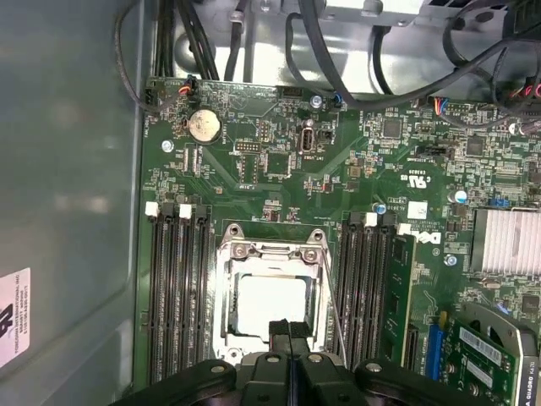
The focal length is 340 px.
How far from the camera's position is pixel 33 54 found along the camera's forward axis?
110 mm

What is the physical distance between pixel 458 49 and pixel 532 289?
0.586 ft

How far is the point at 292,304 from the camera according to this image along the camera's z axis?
0.221 metres

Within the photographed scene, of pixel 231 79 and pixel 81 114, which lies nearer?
pixel 81 114

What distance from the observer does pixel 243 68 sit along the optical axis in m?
0.233

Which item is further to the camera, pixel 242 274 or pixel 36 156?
pixel 242 274

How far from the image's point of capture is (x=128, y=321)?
8.72 inches

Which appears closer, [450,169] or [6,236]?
[6,236]

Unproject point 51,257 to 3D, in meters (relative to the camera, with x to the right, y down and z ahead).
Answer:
(-0.088, 0.020, 0.132)

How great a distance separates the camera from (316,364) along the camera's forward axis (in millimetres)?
110

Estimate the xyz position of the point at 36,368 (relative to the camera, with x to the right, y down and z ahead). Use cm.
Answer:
(-9.1, 6.3, 12.8)

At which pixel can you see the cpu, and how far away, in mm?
(270,298), 220 mm

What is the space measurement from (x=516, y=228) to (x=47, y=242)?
0.880 feet

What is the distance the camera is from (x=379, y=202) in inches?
8.91

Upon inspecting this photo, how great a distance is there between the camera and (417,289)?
9.12 inches

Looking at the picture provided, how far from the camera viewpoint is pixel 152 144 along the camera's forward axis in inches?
8.62

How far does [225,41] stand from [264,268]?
0.159m

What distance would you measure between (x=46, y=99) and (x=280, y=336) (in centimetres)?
12.9
